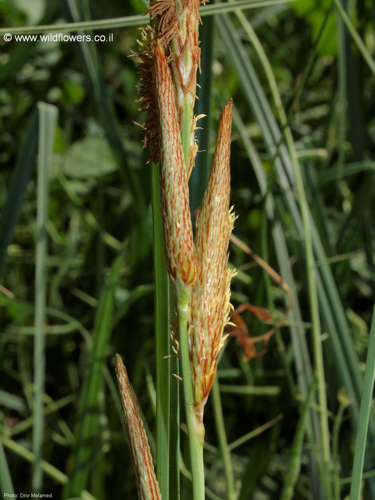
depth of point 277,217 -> 17.4 centimetres.
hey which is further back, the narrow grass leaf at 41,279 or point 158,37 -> The narrow grass leaf at 41,279.
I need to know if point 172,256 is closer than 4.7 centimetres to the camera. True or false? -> False.
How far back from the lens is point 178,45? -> 7.2 centimetres.
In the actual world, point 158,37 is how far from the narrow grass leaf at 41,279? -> 7.5 centimetres.
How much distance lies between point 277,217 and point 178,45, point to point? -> 10.5 centimetres.
